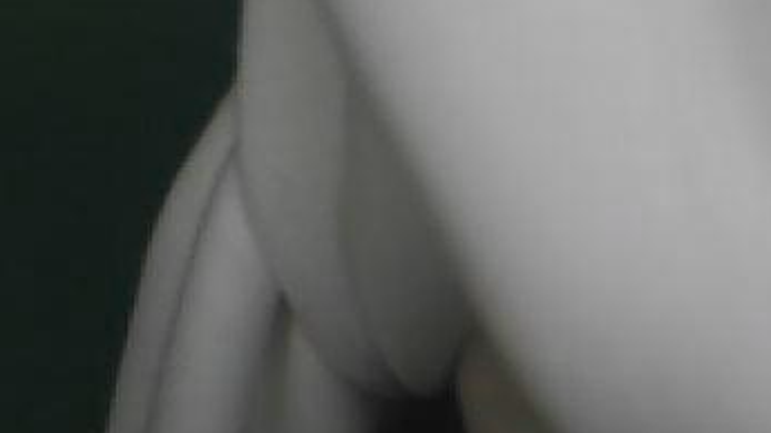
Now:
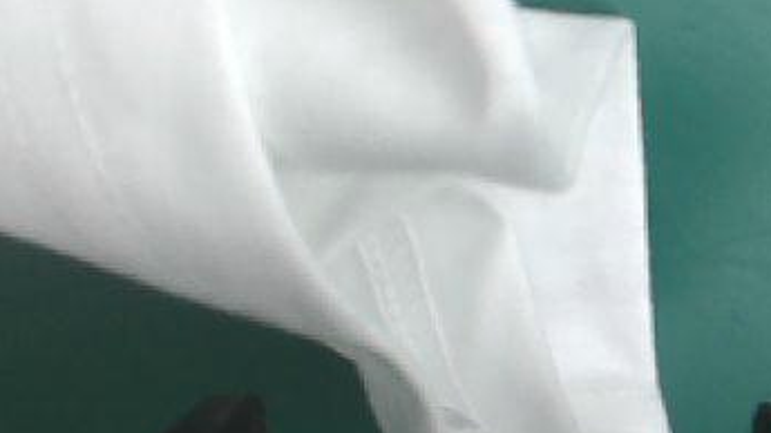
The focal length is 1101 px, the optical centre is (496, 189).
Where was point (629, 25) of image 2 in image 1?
out of view
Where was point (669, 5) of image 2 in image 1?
out of view
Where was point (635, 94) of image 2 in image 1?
out of view
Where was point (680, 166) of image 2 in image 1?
out of view
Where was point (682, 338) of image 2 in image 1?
out of view
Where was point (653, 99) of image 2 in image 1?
out of view
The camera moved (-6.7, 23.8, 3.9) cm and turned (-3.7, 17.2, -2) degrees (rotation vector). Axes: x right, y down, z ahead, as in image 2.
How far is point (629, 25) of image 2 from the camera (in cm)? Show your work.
Same point in image 1: out of view, so can't triangulate
Depth: about 14.5 cm
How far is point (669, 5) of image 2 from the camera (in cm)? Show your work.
Same point in image 1: out of view, so can't triangulate
Depth: about 14.5 cm
